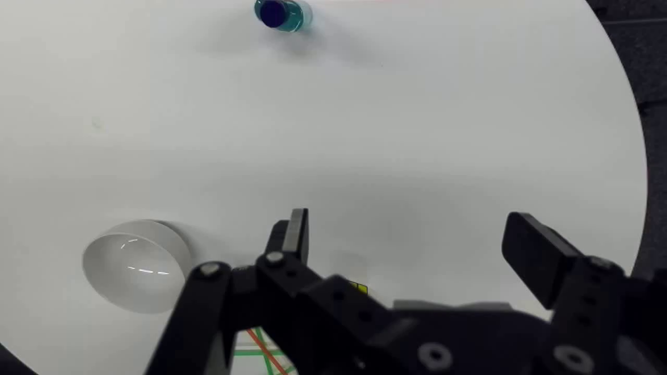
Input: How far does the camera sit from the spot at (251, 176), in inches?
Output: 20.7 in
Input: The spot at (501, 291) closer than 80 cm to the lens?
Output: yes
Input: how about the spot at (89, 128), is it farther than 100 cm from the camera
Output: no
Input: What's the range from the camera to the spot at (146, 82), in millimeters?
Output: 471 mm
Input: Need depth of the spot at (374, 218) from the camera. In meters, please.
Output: 0.545 m
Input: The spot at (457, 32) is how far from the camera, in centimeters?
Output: 42.1 cm
